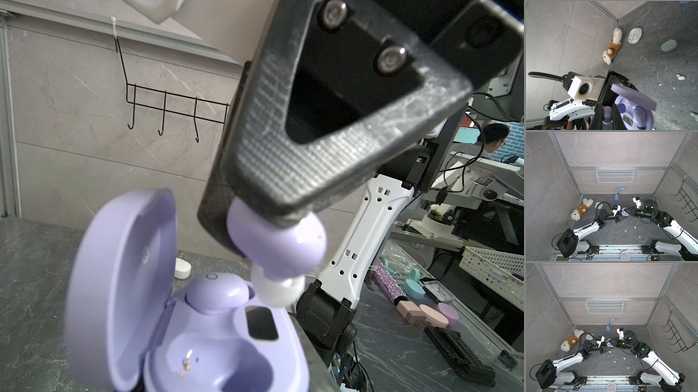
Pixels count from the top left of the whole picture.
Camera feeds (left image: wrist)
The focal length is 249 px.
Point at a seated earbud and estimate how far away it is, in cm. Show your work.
Location: (215, 294)
Endpoints: (210, 272), (218, 313)
Apparent size = √((218 - 210)² + (313 - 272)²) = 42 px
Actual size ≈ 1.3 cm
Distance from the camera = focal length × actual size / apparent size = 249 × 1.3 / 42 = 7.7 cm
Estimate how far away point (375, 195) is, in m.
0.371
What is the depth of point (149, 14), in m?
0.107
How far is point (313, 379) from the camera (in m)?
0.067
